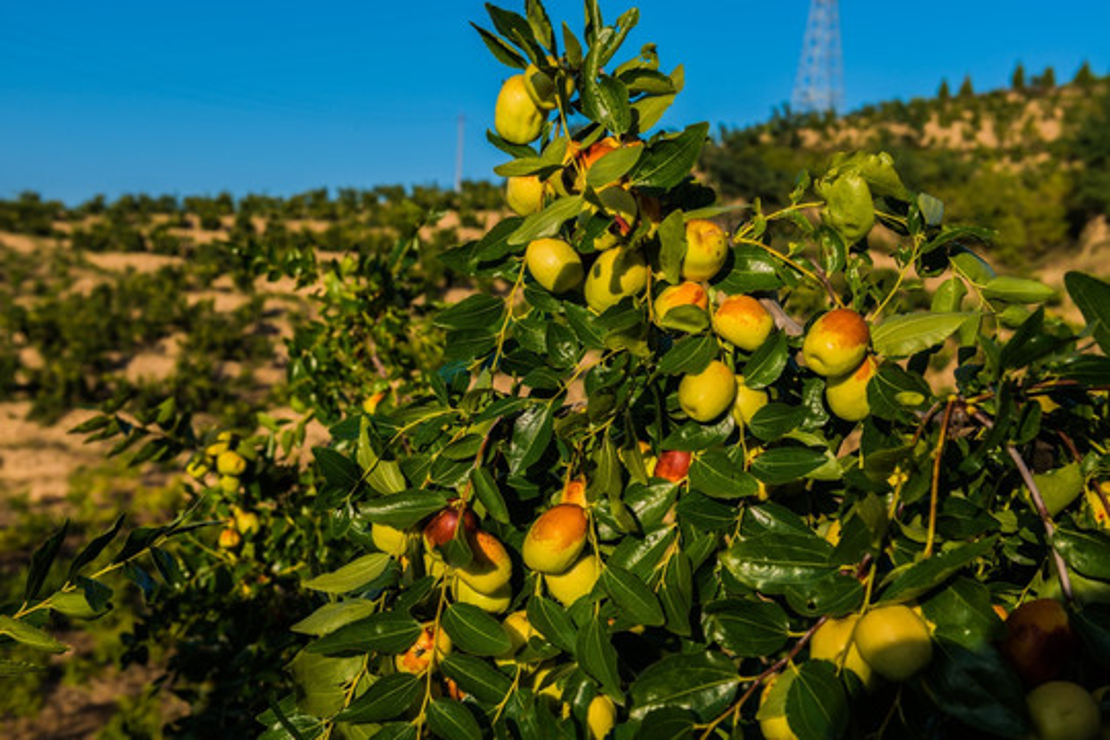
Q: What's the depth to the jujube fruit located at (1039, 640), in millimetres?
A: Its depth is about 365 mm.
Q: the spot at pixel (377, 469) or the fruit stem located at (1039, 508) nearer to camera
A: Looks like the fruit stem located at (1039, 508).
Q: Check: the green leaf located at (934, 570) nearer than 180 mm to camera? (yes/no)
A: No
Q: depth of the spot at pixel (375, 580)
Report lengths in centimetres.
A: The depth is 49.2 cm.
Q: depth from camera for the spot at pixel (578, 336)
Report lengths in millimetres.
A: Maybe 496 mm.
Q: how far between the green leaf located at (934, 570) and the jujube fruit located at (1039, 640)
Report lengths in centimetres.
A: Around 5.7 cm, point to point.
